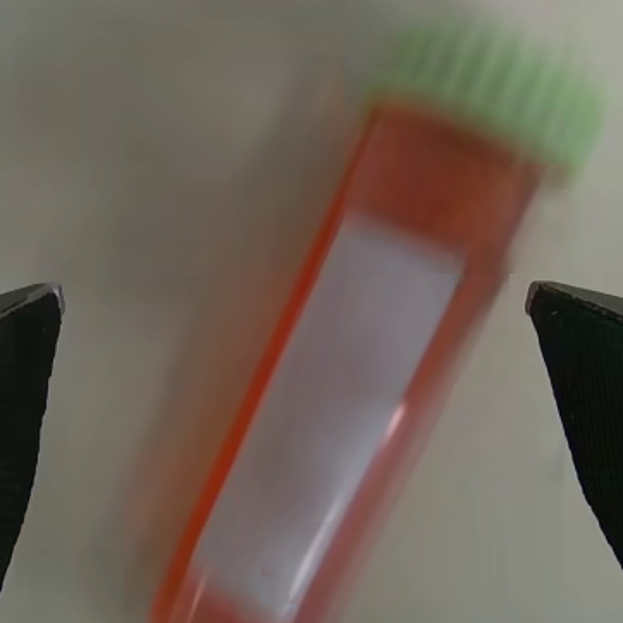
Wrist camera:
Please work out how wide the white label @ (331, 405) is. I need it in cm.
1.9 cm

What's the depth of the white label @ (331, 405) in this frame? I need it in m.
0.105 m

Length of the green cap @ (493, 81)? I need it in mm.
36 mm

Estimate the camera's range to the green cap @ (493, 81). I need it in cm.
10.9 cm

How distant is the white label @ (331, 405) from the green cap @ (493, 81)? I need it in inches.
2.3 in

